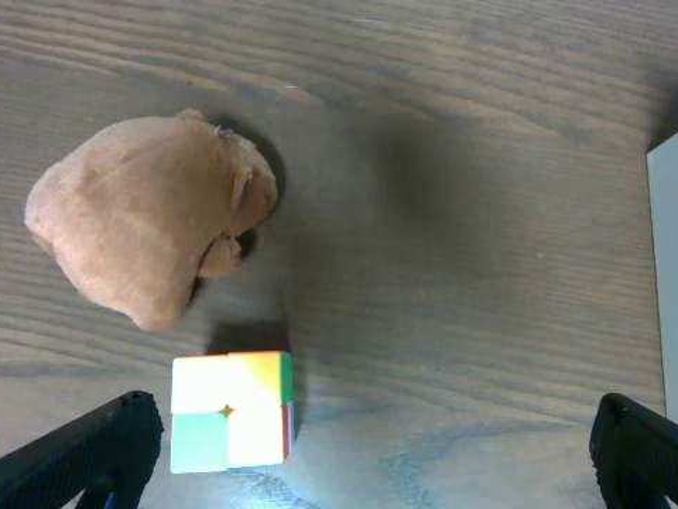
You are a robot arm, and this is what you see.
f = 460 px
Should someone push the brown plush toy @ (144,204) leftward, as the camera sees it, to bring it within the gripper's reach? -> no
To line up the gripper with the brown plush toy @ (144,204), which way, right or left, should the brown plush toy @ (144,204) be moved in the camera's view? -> right
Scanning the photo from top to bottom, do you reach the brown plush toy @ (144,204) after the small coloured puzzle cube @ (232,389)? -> no
